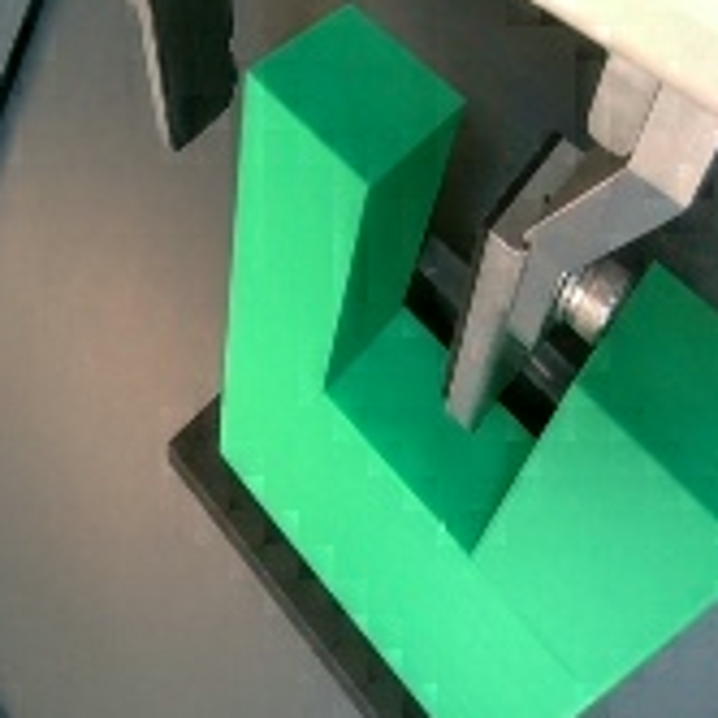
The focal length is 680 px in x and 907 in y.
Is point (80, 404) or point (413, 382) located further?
point (80, 404)

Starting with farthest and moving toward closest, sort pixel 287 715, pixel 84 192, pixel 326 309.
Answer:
pixel 84 192, pixel 287 715, pixel 326 309

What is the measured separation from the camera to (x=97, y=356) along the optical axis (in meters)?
0.253

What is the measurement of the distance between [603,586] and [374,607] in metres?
0.070

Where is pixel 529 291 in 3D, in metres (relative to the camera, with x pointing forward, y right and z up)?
(0.113, 0.027, 0.008)

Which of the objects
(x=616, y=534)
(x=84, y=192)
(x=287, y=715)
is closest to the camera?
(x=616, y=534)

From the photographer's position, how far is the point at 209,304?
9.26 inches

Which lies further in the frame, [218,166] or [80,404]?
[80,404]

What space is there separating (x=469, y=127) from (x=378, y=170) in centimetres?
9.4

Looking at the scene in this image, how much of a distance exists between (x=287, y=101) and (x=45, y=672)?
228 millimetres

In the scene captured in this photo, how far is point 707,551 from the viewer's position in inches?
3.96

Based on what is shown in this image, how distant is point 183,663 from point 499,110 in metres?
0.177

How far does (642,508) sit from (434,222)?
0.376 ft

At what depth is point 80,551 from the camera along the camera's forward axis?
25.7cm

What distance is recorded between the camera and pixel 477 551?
13.5cm

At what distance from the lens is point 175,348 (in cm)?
24.1

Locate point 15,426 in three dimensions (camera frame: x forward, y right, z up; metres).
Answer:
(0.270, -0.144, -0.021)

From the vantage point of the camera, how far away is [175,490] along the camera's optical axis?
0.791ft

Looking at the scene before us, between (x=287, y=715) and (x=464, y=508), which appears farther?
(x=287, y=715)

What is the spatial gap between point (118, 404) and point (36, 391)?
0.043 metres

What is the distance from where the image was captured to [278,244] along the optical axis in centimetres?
13.7

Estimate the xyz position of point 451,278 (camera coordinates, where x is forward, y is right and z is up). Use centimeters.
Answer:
(15.6, 2.1, 1.4)

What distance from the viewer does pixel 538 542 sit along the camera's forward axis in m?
0.123
